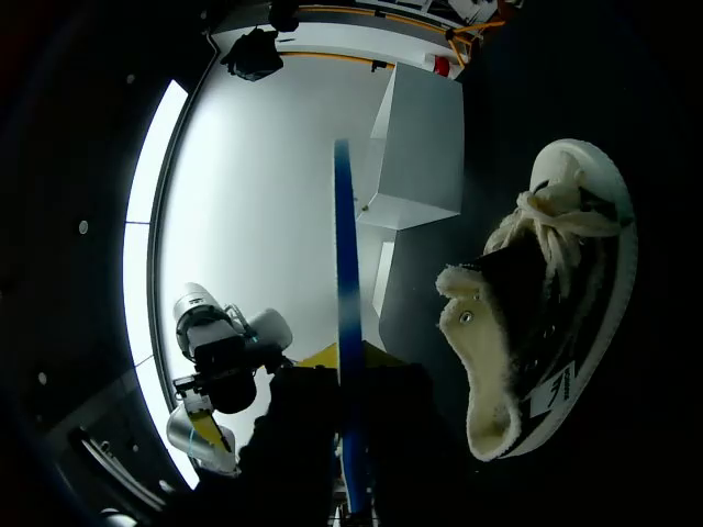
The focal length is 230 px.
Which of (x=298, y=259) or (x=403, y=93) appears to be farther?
(x=298, y=259)

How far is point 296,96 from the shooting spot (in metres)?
1.437

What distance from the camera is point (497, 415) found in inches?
5.17

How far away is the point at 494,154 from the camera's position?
249 mm

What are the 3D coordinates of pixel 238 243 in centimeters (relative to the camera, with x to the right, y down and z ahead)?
(-85.1, -13.5, 156.2)

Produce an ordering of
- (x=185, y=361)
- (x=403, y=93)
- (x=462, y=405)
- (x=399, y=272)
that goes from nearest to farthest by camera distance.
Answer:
(x=462, y=405) → (x=403, y=93) → (x=399, y=272) → (x=185, y=361)

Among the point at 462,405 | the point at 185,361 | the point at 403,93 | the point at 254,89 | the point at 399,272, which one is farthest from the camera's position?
the point at 185,361

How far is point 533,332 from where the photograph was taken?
0.079 m

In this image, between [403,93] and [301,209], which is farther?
[301,209]

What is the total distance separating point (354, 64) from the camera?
139.4 centimetres

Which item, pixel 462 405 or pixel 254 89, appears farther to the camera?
pixel 254 89

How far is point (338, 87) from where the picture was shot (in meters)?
1.434

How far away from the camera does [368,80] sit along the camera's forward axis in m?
1.428

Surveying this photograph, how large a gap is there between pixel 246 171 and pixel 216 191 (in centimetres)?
29.0

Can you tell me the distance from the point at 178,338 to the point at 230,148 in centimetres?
173.9

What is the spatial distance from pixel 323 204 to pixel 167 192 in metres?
1.454

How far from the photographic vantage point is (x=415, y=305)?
1.561 ft

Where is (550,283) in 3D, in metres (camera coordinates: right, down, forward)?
(0.096, 0.011, 0.082)

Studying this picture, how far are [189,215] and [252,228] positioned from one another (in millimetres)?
622

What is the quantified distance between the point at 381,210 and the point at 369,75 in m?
1.715

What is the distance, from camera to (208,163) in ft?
4.847

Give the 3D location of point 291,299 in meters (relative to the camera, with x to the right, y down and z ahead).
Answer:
(-0.452, 0.275, 1.624)

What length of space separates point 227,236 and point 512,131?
1770mm
